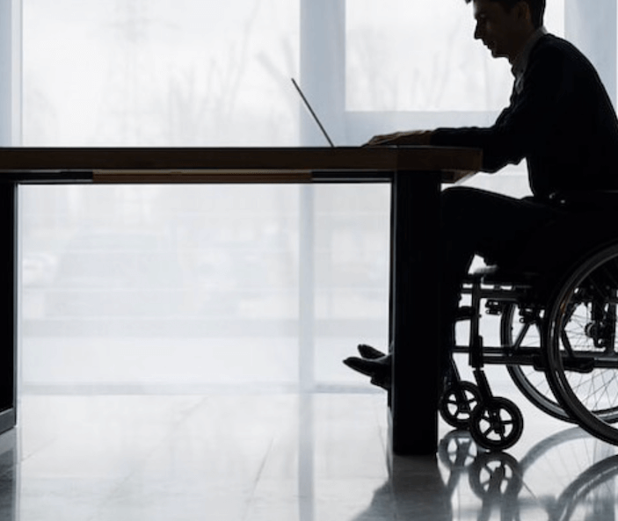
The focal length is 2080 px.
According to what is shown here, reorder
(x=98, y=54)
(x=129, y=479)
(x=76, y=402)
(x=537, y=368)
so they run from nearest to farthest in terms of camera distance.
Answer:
(x=129, y=479) → (x=537, y=368) → (x=76, y=402) → (x=98, y=54)

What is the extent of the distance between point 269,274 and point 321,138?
0.54 meters

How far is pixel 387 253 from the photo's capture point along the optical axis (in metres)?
7.57

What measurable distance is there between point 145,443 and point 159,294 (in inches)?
109

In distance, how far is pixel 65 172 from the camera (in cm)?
492

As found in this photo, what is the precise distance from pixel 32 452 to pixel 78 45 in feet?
10.5

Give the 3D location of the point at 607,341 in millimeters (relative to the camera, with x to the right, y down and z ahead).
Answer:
(684, 185, 4746)

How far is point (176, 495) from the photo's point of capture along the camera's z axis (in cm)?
371

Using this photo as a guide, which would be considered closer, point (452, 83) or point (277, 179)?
point (277, 179)

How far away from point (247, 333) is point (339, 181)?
82.7 inches

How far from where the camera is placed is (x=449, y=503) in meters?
3.60

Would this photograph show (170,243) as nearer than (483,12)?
No

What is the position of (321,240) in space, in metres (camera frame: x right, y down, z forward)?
(0.04, -0.07, 7.54)

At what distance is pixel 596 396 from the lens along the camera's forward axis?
25.2ft

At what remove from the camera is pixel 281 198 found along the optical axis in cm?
752

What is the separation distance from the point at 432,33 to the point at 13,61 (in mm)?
1524

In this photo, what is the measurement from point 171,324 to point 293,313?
0.46m

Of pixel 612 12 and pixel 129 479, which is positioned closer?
pixel 129 479

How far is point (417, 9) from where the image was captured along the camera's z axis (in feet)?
24.7

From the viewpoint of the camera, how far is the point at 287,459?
174 inches

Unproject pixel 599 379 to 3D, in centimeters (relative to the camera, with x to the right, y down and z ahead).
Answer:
(107, 44, 766)

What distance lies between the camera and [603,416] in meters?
5.31

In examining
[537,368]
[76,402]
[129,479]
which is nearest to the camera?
[129,479]
